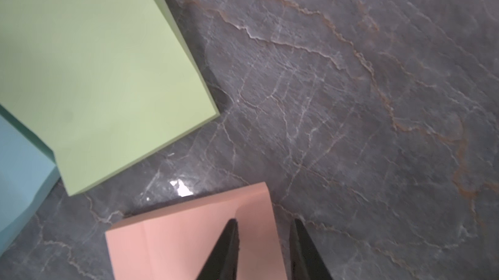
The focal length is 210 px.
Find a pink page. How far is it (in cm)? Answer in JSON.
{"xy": [160, 243], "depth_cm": 9.7}
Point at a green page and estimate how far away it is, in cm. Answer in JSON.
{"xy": [77, 53], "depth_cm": 8.7}
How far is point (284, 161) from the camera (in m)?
0.11
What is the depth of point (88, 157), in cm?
9.8
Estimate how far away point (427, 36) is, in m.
0.12
